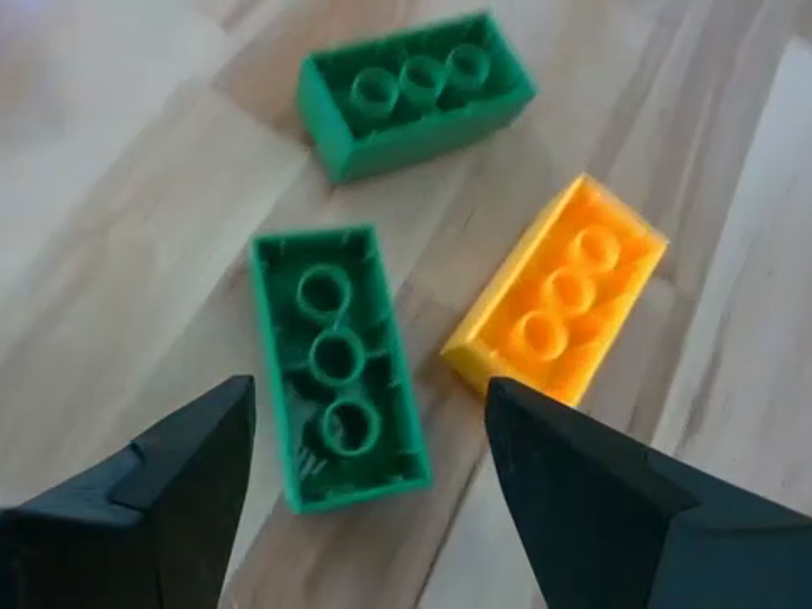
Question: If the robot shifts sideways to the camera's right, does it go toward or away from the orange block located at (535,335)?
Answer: toward

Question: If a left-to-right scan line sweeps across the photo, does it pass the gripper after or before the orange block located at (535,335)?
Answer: before

